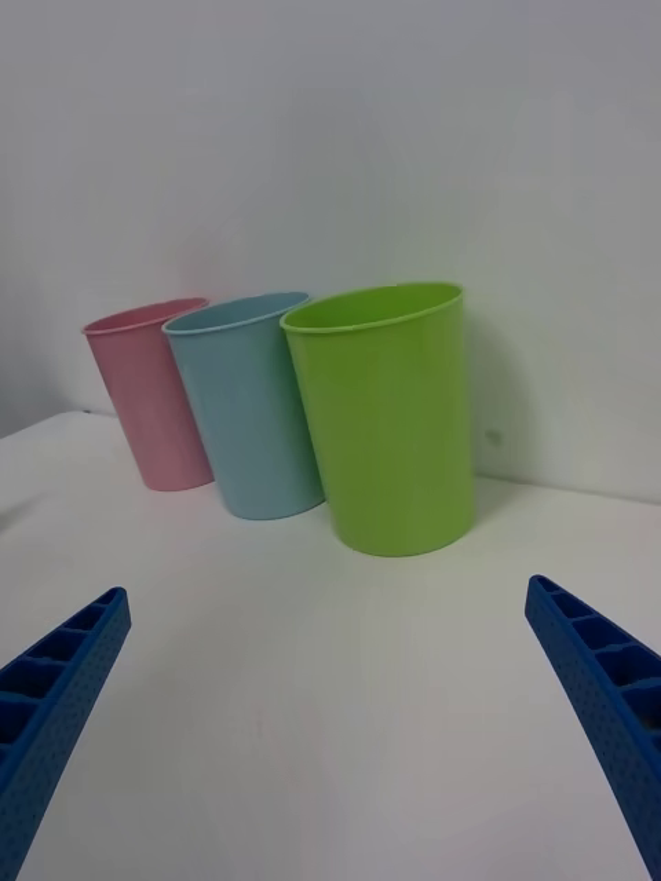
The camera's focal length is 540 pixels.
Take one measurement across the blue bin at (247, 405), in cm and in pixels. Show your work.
True span: about 26.2 cm
Edge pixels: (235, 300), (251, 520)
Span in the image = sqrt((251 - 235)^2 + (520 - 300)^2) = 221 px
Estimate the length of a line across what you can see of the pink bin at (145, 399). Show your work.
True span: about 26.2 cm
Edge pixels: (145, 306), (151, 489)
Span in the image = sqrt((151 - 145)^2 + (489 - 306)^2) = 183 px
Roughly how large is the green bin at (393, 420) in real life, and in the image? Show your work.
True span: about 27.0 cm
Edge pixels: (370, 289), (389, 557)
Span in the image = sqrt((389 - 370)^2 + (557 - 289)^2) = 269 px
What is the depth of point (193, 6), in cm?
56.8
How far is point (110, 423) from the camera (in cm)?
102.4
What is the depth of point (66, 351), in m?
1.057
